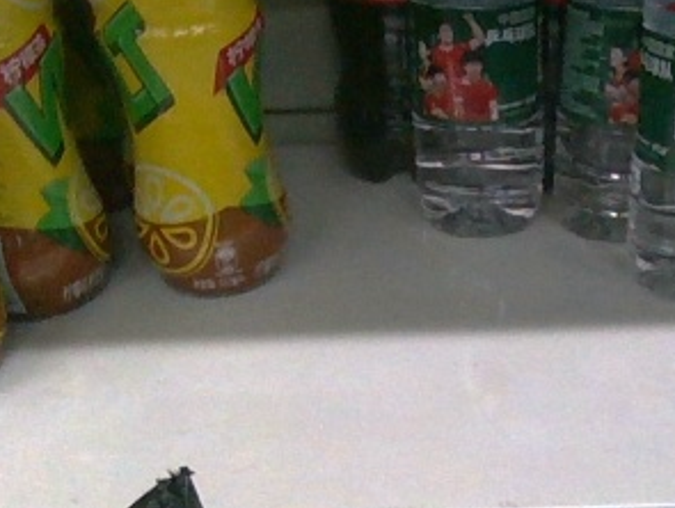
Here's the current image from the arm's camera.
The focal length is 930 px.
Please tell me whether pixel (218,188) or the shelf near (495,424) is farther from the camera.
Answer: My answer is pixel (218,188).
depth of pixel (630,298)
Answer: I'd estimate 39.4cm.
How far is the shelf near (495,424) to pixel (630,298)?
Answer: Roughly 10.8cm in a straight line.
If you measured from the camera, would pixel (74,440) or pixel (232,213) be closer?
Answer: That's pixel (74,440).
